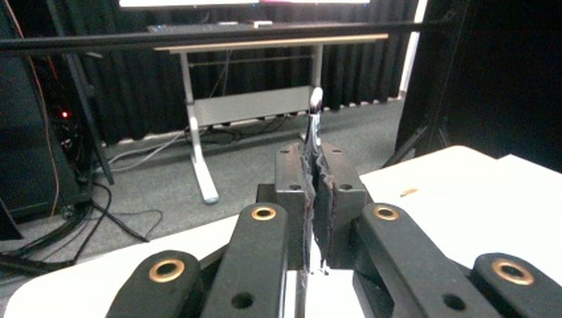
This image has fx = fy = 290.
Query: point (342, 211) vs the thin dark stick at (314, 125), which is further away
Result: the thin dark stick at (314, 125)
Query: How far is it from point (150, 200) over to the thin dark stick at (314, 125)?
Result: 4.8 ft
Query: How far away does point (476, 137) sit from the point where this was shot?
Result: 4.2 ft
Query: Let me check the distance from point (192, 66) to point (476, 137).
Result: 4.9 ft
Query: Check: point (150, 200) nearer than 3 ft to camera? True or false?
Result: false
